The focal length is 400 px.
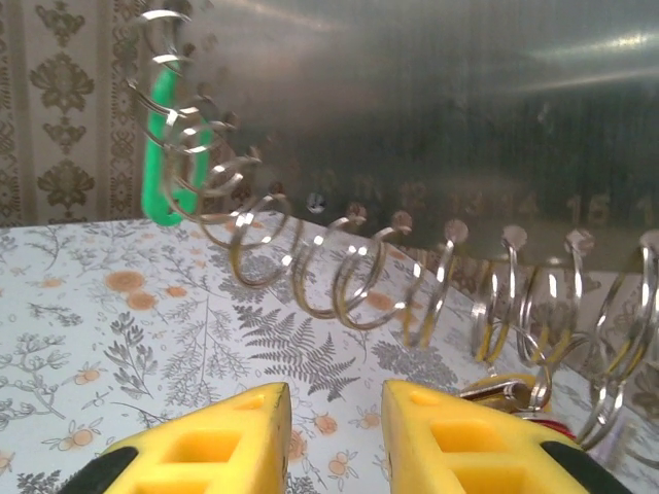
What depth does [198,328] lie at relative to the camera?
403mm

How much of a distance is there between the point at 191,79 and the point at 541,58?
0.239ft

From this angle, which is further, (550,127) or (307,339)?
(307,339)

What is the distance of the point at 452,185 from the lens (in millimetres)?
74

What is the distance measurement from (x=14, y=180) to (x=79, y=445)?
0.42 meters

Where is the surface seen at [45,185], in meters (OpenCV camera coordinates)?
(-0.396, -0.084, 0.549)

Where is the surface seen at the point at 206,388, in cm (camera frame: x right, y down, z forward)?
(-10.8, 12.1, 34.2)

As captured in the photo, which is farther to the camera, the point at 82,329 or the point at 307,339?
the point at 307,339

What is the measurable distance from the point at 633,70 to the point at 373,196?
45mm

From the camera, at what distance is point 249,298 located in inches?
18.49

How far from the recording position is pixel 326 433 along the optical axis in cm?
33.3

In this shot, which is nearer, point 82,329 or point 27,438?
point 27,438

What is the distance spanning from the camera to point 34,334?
0.34 metres

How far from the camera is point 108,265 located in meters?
0.46

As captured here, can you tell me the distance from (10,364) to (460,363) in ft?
1.41

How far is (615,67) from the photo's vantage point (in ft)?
0.20

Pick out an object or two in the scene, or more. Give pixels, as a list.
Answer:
- green key [160,154]

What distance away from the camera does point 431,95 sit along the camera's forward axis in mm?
71
